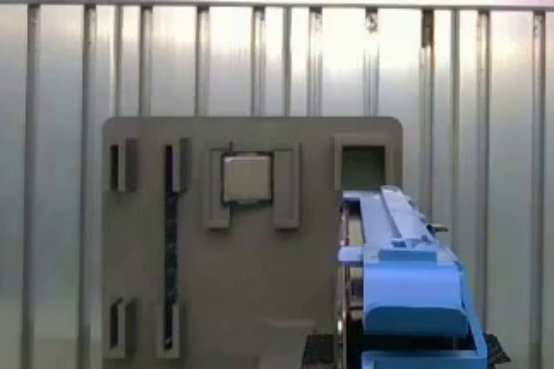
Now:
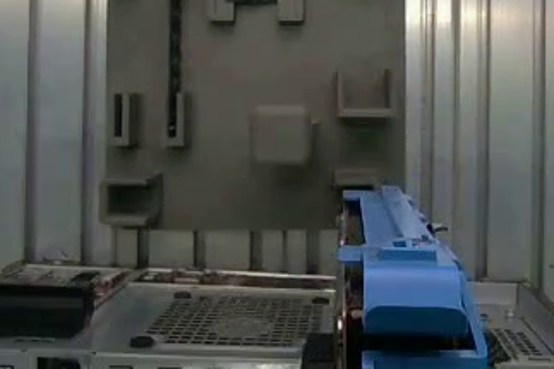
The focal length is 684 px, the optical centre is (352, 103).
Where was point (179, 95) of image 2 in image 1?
[175, 306]
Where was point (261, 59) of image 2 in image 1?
[258, 262]
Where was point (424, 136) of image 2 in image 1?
hidden
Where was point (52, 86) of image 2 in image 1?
[47, 285]
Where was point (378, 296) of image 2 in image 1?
moved
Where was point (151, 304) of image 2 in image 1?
out of view
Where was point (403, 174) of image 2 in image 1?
out of view
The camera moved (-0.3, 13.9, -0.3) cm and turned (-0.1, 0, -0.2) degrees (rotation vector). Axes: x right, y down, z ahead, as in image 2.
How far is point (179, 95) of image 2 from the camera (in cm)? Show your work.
Match in image 1: (175, 306)
Lens distortion: small
Corrected for the turn = (175, 306) rotated by (0.1, 0, 0.2) degrees = (174, 304)
Disparity in y = 304 - 95 = 209 px
Pixels from centre = 304 - 103 = 201 px
Depth = (focal length * move down - pixels from centre * move ahead) / disparity = (684 * 13.9 - 201 * (-0.3)) / 209 = (9507.6 - (-60.3)) / 209 = 9567.9 / 209 = 45.8 cm
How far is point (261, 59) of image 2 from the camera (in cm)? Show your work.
Match in image 1: (258, 262)
Lens distortion: small
Corrected for the turn = (258, 262) rotated by (0.1, 0, 0.2) degrees = (257, 260)
Disparity in y = 260 - 59 = 201 px
Pixels from centre = 260 - 103 = 157 px
Depth = (focal length * move down - pixels from centre * move ahead) / disparity = (684 * 13.9 - 157 * (-0.3)) / 201 = (9507.6 - (-47.1)) / 201 = 9554.7 / 201 = 47.5 cm
